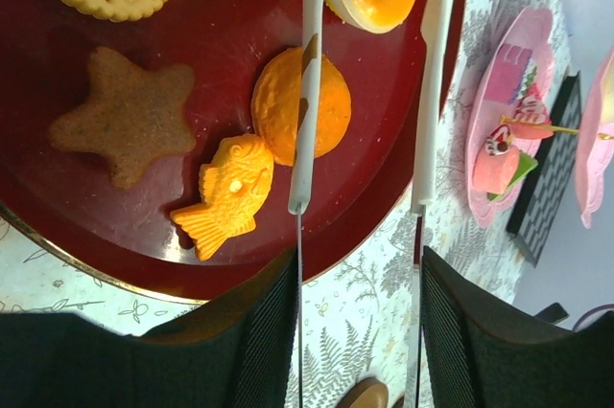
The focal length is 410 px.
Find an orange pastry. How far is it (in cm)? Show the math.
Position in the image: (236, 179)
Endpoints: (196, 246), (264, 142)
Span in the image = √((264 - 196)² + (246 - 142)²) = 124 px
Physical span ≈ 5.8 cm
Distance from the camera = focal length · physical span / span in the image = 410 · 5.8 / 124 = 19.2 cm
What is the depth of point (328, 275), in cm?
30.8
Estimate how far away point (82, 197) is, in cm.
15.4
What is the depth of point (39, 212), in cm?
13.5
